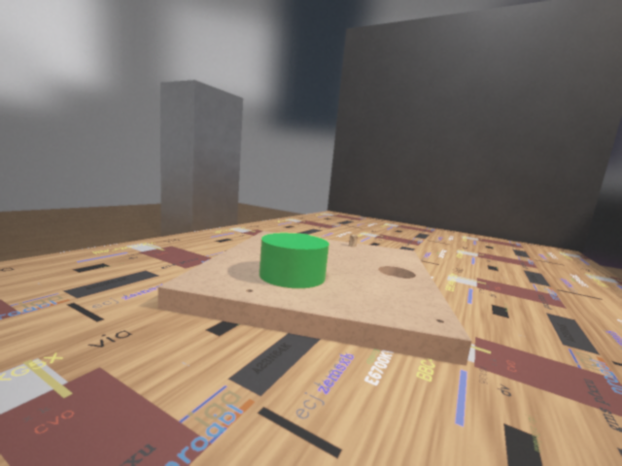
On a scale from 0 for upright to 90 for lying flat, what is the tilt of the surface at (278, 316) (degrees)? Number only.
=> 0
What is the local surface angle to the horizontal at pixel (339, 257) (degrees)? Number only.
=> 0
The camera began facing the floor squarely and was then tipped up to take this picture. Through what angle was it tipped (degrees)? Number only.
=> 78
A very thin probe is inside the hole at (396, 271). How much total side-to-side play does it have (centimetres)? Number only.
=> 3
